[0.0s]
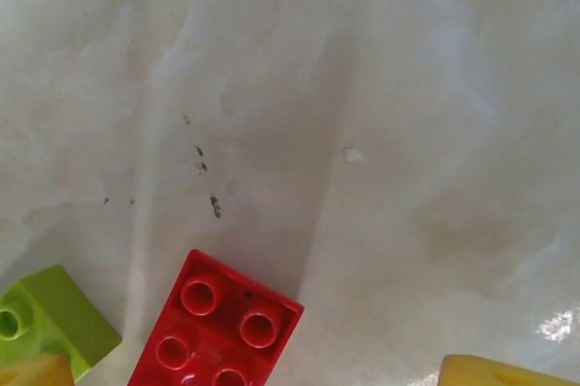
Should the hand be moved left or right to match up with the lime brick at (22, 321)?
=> Left for the lime brick at (22, 321).
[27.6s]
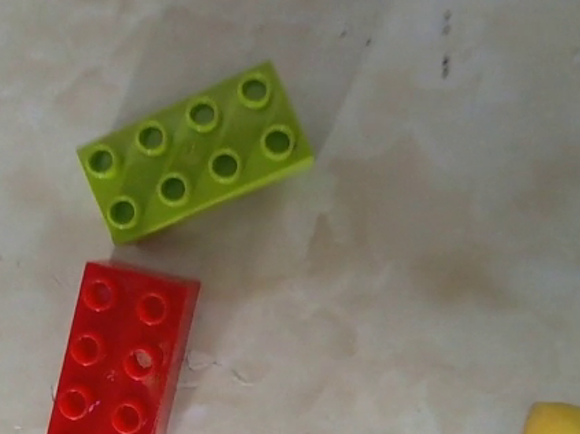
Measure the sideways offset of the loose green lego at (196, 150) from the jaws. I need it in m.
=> 0.017 m left, more or less.
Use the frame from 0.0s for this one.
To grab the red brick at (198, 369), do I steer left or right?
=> Left, as far as I can tell.
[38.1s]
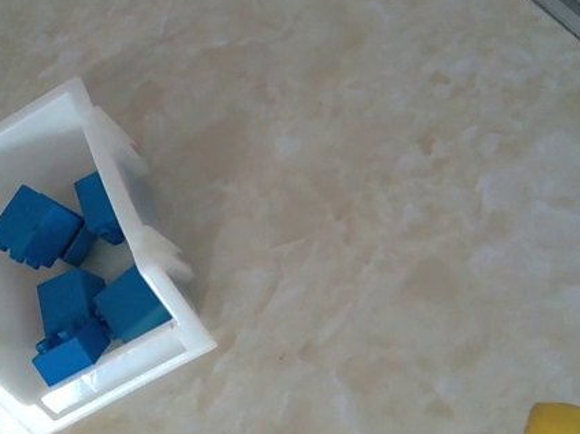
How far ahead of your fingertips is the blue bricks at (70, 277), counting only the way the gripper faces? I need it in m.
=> 0.225 m along the approach axis.
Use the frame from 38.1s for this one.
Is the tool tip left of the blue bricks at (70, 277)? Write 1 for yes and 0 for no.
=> 0
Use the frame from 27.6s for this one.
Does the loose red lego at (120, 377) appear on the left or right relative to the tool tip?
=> Pretty sure it's left.
